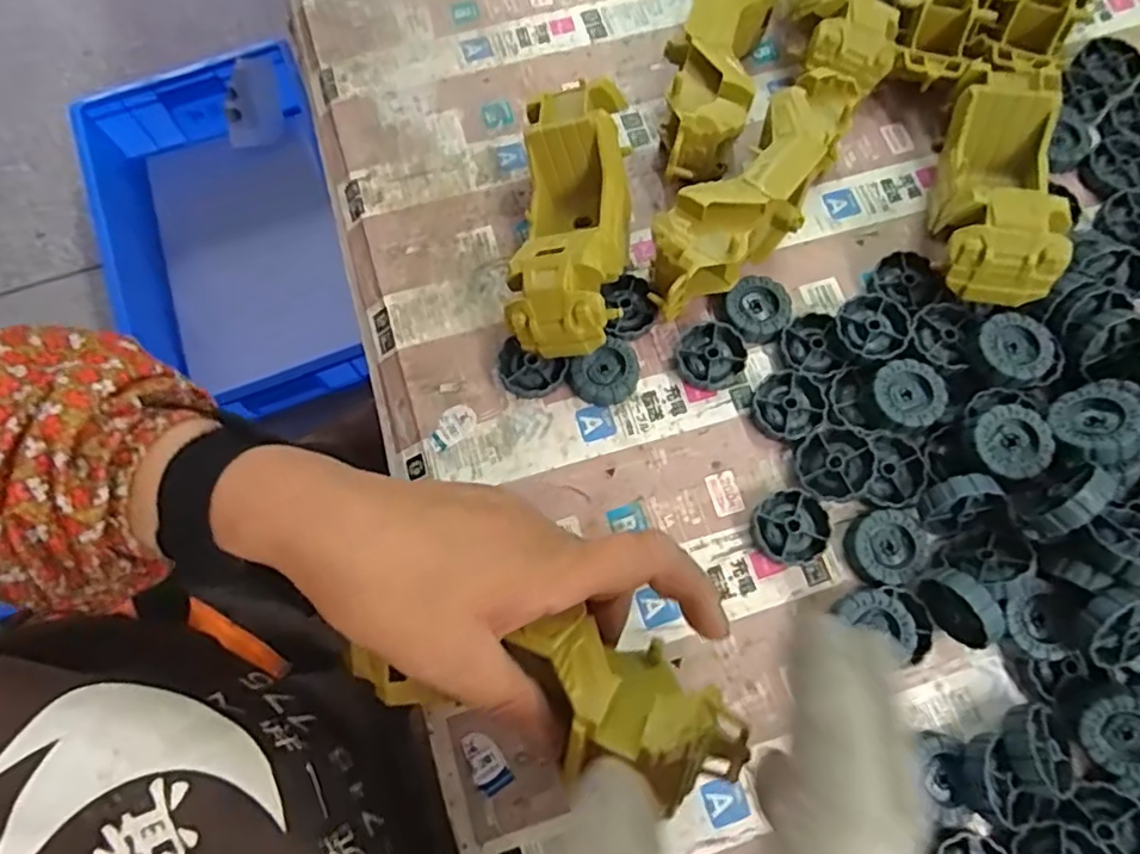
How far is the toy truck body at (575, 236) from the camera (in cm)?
38.5
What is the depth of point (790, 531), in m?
0.347
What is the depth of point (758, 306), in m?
0.384
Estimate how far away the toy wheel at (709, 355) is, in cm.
38.4
